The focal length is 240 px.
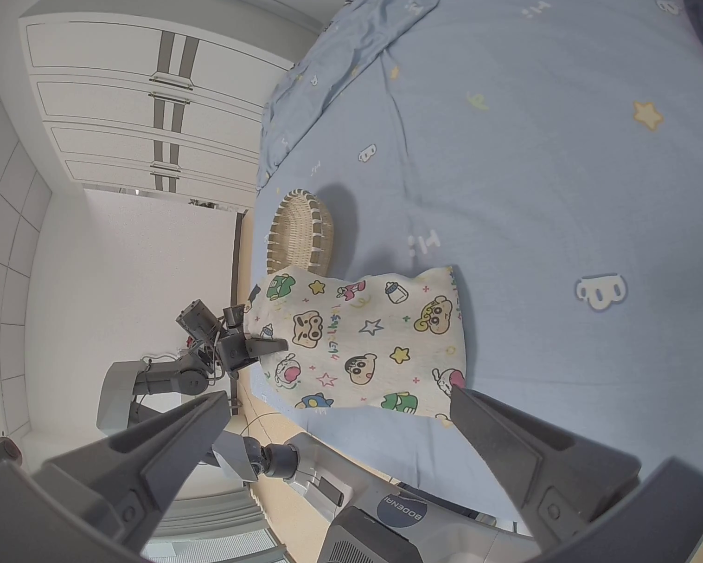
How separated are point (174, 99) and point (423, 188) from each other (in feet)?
4.83

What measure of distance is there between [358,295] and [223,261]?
3217 mm

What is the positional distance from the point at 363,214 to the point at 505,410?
43.2 centimetres

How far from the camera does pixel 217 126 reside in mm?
1182

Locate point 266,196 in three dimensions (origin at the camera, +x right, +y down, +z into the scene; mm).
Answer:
(-372, -377, 989)

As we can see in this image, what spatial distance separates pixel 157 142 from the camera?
116.2 cm

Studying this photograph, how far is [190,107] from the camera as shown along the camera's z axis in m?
0.99

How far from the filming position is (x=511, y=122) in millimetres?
242

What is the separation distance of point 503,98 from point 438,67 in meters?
0.16

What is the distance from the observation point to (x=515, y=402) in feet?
0.73

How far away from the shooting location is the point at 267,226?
91.9 centimetres

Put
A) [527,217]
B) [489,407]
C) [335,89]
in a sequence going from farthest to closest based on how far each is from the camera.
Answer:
[335,89]
[527,217]
[489,407]

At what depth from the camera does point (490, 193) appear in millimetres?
270

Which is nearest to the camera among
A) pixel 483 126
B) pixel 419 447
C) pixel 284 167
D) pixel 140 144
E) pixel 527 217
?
pixel 527 217

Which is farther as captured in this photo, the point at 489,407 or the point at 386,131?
the point at 386,131

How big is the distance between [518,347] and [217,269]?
333.7 centimetres

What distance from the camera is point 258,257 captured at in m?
0.96

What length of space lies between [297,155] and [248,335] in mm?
677

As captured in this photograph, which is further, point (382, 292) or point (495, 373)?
point (382, 292)

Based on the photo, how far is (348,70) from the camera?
1.697 ft

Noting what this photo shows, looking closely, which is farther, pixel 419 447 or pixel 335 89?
pixel 335 89

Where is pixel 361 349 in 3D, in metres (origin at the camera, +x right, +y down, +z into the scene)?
(0.013, 0.083, 0.289)

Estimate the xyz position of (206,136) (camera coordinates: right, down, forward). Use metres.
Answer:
(-0.921, -0.938, 1.233)
